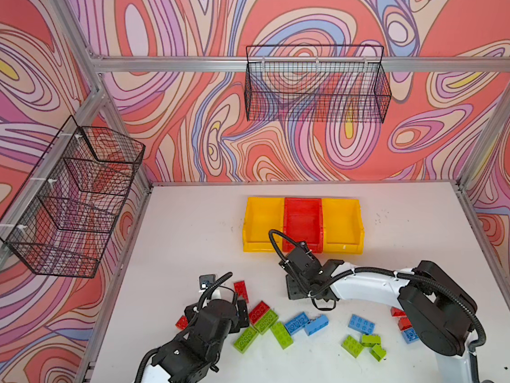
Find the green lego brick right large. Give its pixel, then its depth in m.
(355, 347), 0.840 m
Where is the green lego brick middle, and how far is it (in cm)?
(283, 338), 85.9 cm
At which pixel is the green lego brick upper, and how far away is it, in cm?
(267, 320), 88.3 cm
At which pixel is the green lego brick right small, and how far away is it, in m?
(373, 340), 0.851 m
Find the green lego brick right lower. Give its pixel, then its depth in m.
(379, 353), 0.825 m
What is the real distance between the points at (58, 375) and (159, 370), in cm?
42.5
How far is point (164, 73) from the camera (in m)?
0.968
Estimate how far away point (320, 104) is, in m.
1.056
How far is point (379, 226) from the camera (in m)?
1.127
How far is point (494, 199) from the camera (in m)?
1.108
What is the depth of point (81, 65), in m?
0.900
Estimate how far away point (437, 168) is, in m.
1.260
